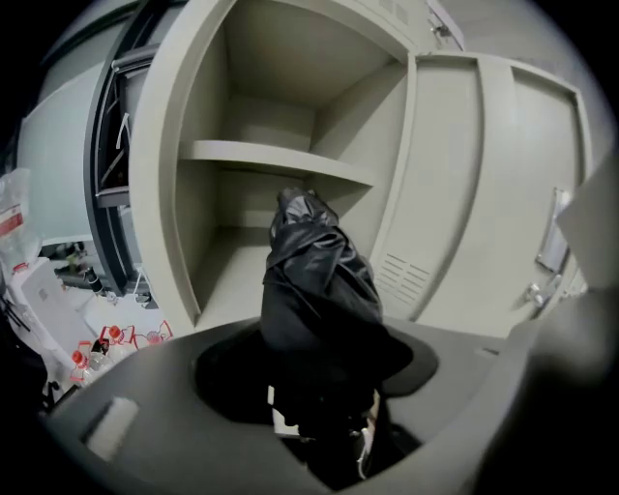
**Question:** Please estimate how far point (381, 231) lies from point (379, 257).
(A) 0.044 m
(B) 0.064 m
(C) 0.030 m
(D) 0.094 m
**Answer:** A

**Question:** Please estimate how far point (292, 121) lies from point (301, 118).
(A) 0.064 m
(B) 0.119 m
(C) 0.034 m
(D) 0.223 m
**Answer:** C

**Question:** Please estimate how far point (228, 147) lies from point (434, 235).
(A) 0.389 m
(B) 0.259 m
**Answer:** B

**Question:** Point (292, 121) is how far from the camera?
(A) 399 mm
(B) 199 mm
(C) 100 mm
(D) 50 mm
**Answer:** A

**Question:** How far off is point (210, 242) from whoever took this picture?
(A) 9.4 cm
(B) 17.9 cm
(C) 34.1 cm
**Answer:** C

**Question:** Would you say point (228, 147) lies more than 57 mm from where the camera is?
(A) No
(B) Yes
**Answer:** B

